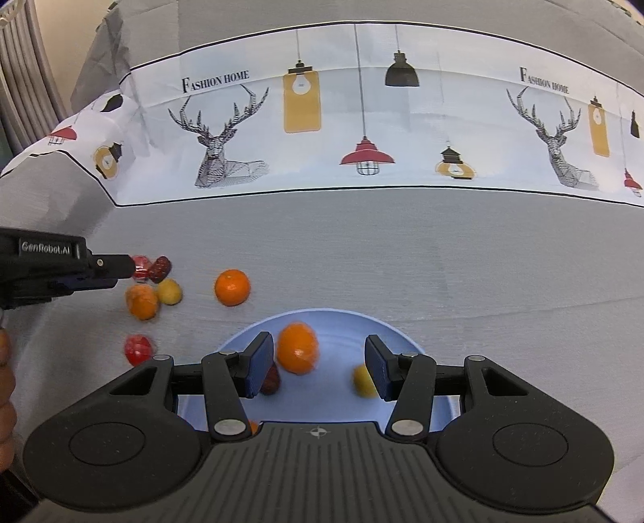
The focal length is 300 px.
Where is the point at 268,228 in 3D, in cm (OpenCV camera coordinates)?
(-6.3, -5.2, 36.6)

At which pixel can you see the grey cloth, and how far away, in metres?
(403, 250), 0.321 metres

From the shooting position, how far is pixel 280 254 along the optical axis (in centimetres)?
33.5

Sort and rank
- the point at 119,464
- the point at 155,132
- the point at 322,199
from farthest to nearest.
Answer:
the point at 155,132 → the point at 322,199 → the point at 119,464

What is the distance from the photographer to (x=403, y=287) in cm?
29.0

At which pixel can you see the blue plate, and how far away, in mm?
(342,322), 247 mm

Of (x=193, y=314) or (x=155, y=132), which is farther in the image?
(x=155, y=132)

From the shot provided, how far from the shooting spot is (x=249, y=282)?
29.9cm

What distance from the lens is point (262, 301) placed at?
0.971 feet

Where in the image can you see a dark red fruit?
[272, 380]

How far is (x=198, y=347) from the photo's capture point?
0.264 meters

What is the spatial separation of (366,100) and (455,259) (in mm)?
297

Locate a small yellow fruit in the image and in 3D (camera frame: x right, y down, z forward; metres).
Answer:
(170, 292), at (-0.157, 0.022, 0.289)

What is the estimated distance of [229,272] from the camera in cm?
29.3

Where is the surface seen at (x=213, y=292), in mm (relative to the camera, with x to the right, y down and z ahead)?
(-113, 23, 308)

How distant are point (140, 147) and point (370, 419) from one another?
593mm

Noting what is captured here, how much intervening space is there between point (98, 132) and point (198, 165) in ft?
0.689

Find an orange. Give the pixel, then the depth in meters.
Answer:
(297, 349), 0.225 meters

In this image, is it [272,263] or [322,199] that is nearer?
[272,263]

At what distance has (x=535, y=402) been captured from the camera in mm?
57

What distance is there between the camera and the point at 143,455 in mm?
42

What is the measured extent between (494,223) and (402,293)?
17.0 cm

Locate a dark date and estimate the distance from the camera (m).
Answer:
(160, 268), 0.317 m
